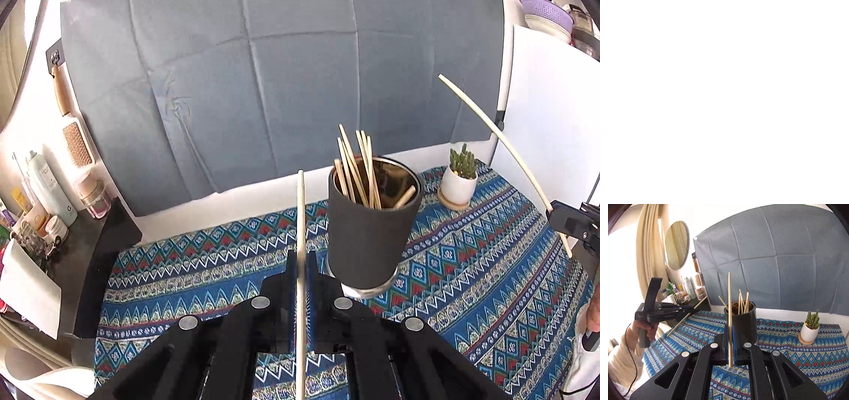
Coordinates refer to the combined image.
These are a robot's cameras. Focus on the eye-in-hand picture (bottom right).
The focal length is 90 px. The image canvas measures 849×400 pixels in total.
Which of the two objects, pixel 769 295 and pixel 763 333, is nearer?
pixel 763 333

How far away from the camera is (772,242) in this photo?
1.140 feet

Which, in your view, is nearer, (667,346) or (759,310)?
(667,346)

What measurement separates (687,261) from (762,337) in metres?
0.874

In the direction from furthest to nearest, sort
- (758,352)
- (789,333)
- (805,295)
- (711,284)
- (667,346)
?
(711,284), (667,346), (805,295), (789,333), (758,352)

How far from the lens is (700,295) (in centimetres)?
79.3

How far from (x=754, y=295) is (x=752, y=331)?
303 millimetres

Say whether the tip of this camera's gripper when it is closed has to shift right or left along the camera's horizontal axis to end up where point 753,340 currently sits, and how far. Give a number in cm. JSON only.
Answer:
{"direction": "right", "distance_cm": 9.2}

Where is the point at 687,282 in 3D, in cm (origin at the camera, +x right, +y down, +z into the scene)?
(-39.8, -21.1, 83.0)

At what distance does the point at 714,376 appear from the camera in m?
0.243

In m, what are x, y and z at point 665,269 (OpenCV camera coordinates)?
(-0.866, -0.478, 1.014)

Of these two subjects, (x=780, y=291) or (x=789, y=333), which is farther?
(x=780, y=291)

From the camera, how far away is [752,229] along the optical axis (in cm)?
36.4

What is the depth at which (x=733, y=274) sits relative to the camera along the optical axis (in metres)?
0.566

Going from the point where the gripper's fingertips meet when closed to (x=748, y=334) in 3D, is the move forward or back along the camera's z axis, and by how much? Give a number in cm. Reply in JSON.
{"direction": "forward", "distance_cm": 16.9}

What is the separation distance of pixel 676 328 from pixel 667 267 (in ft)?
3.148

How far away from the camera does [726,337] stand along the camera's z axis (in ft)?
0.310

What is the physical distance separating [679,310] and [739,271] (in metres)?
0.426

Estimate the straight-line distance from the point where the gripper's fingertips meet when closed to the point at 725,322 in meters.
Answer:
0.411

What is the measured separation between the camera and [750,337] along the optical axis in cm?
30.7

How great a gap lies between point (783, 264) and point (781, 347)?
0.379 m

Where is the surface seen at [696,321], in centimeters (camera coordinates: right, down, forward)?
(-21.6, 11.6, 61.3)

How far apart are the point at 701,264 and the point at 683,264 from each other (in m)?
0.293

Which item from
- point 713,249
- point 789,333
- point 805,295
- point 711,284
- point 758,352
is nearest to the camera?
point 758,352

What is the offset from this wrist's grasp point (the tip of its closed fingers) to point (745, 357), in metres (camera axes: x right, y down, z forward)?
(0.013, 0.008, -0.062)

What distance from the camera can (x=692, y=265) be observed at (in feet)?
2.423

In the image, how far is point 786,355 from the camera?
0.783ft
